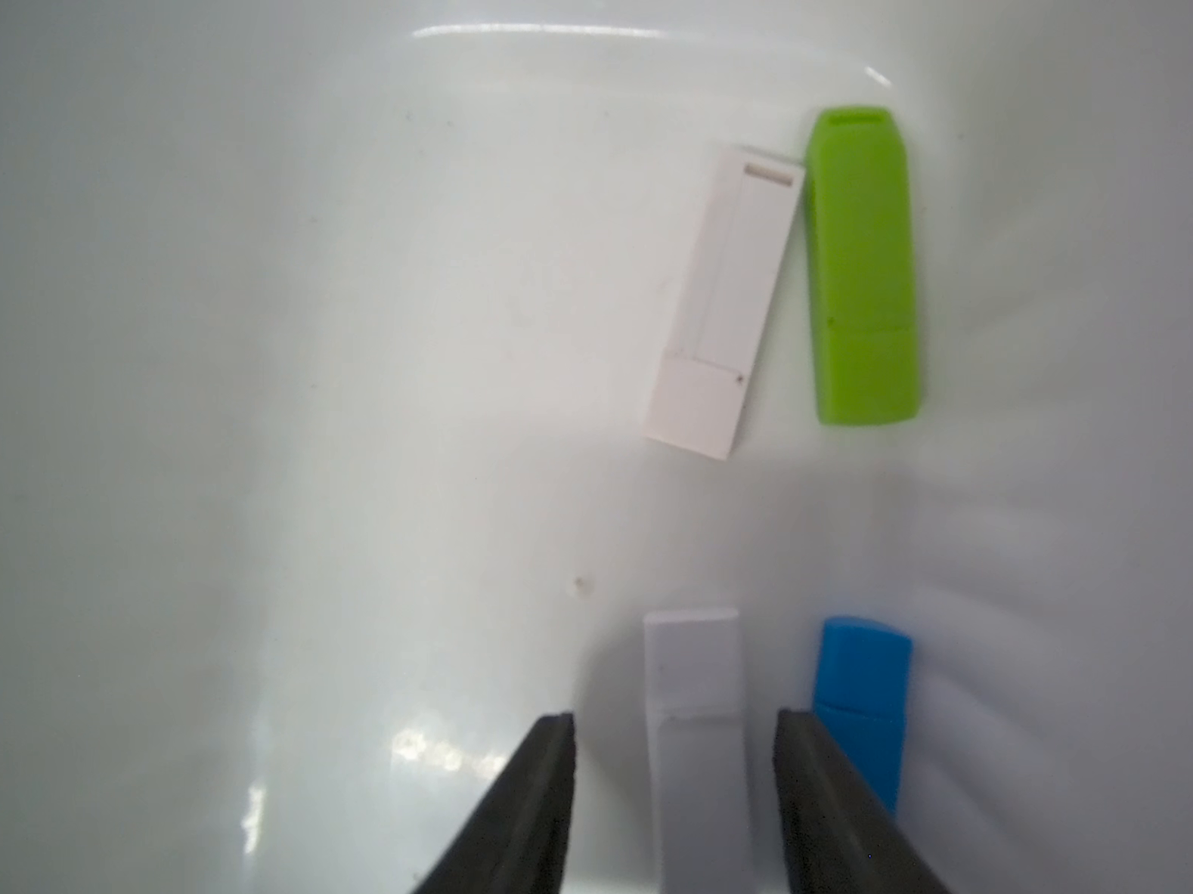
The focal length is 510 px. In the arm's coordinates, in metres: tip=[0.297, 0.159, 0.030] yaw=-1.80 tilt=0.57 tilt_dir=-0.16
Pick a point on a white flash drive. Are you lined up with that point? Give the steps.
White flash drive: at (692, 675)
Spot straight below the gripper: (660, 733)
Gap right in the image ≈ 0.007 m
Gap up in the image ≈ 0.011 m
Image right, in the arm's axes = (cos(yaw), sin(yaw)) = (cos(-1.80), sin(-1.80)) = (-0.227, -0.974)
Image up, in the arm's axes = (-sin(yaw), cos(yaw)) = (0.974, -0.227)
Move = gap right × image right + gap up × image up = 0.007 × (-0.227, -0.974) + 0.011 × (0.974, -0.227) = (0.009, -0.009) m
Target = tip + move = (0.297, 0.159) + (0.009, -0.009) = (0.306, 0.150) m
Length of the move = √(0.009² + (-0.009)²) = 0.013 m
Lined up (within 0.02 m)? 0.013 < 0.02, so yes
